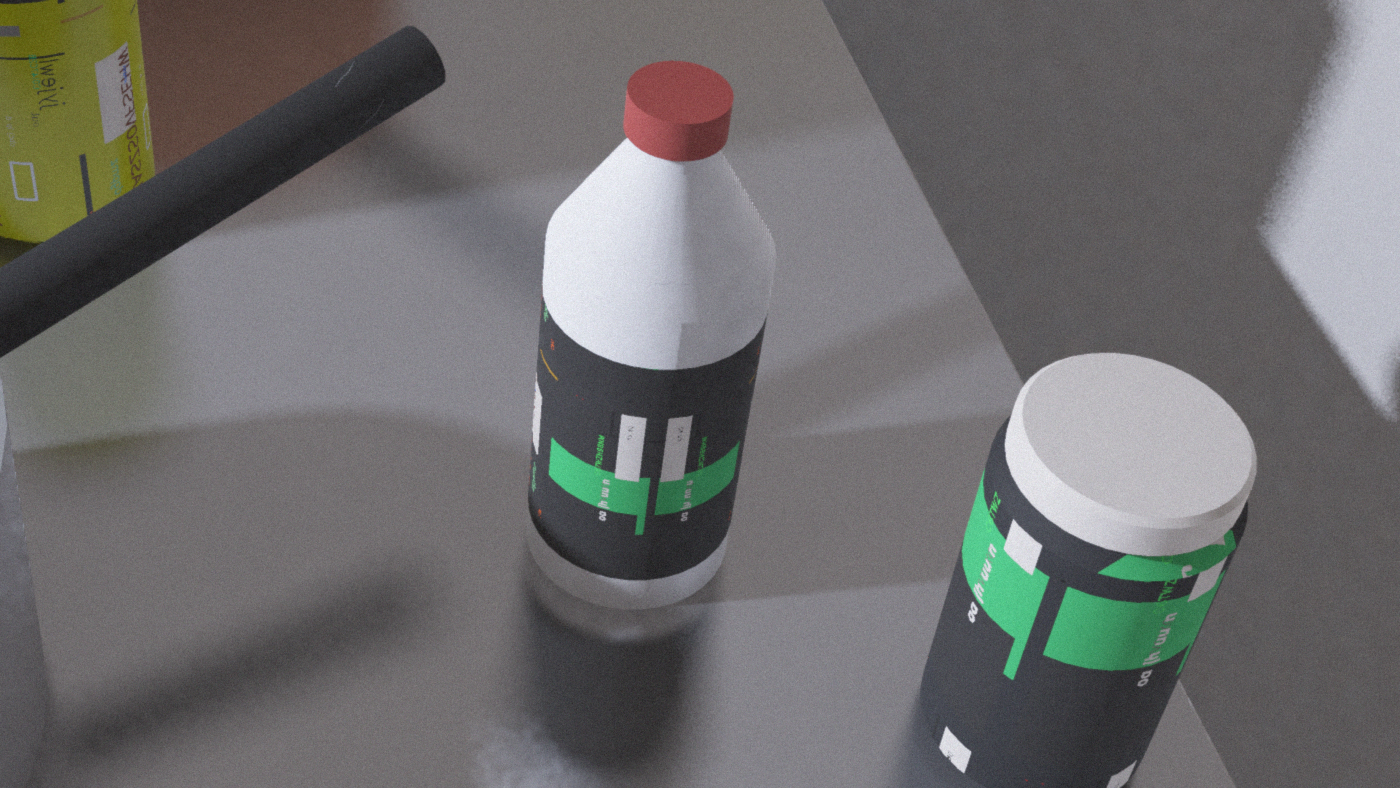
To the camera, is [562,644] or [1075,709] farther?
[562,644]

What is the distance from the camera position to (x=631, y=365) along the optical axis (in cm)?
57.5

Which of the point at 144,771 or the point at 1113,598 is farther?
the point at 144,771

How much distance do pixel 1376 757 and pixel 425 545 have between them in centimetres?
56.4

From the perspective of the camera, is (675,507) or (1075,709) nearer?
(1075,709)

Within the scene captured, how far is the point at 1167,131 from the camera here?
3.726ft

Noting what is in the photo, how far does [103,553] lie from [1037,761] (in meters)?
0.308

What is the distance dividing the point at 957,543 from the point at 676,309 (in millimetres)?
177

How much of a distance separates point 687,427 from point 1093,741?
0.153 m

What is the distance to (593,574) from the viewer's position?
0.642m

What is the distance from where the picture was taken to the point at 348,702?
61.2cm

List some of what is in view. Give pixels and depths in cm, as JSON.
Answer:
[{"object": "bottle", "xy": [648, 352], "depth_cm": 57.1}]

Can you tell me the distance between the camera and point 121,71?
71.6 cm

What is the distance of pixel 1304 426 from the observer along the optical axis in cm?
102.8

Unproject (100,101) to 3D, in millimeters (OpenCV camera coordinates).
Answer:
(-218, -106, 713)

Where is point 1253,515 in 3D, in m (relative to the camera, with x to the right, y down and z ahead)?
(0.306, 0.067, 1.086)

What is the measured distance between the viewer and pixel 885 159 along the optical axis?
0.847m

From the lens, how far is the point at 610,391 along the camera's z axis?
23.00 inches
